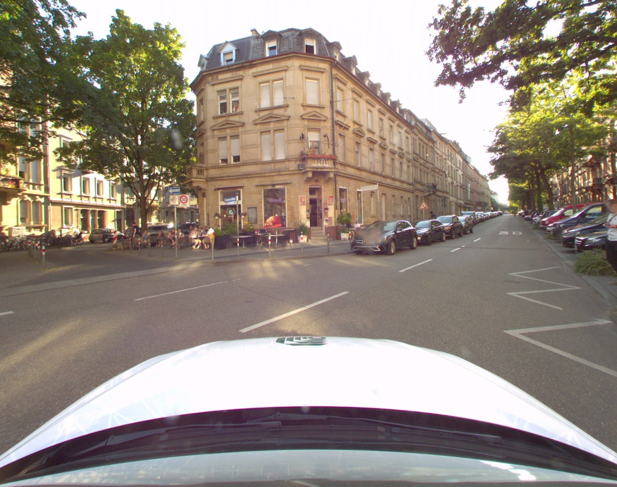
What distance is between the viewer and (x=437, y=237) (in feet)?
61.6

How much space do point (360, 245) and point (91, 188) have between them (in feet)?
110

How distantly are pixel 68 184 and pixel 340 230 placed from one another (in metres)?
28.2

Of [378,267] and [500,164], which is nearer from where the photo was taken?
[378,267]

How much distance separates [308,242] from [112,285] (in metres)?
12.3

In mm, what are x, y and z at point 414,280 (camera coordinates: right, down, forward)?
(2570, 867, 7620)

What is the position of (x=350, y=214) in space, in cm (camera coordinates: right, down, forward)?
(280, -197, 2074)

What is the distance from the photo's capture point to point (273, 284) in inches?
306

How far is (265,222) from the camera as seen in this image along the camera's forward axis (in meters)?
21.1

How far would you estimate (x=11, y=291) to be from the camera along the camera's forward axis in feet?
25.7

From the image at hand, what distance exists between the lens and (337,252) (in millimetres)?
14347

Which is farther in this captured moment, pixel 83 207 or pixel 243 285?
pixel 83 207

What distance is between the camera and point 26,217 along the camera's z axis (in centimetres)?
2502

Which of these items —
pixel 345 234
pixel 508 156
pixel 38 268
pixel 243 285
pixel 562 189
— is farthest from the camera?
pixel 562 189

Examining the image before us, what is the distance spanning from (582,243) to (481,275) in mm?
4919

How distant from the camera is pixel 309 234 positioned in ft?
67.1

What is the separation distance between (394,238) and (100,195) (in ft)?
117

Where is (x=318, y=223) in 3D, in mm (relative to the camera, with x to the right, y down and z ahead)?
(678, -1454, 21920)

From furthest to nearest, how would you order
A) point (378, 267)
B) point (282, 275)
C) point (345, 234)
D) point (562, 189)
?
point (562, 189) → point (345, 234) → point (378, 267) → point (282, 275)

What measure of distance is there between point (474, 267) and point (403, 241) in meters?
4.97

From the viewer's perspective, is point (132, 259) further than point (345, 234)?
No

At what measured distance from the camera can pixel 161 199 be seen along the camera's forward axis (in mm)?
49930

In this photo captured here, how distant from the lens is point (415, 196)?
126 ft
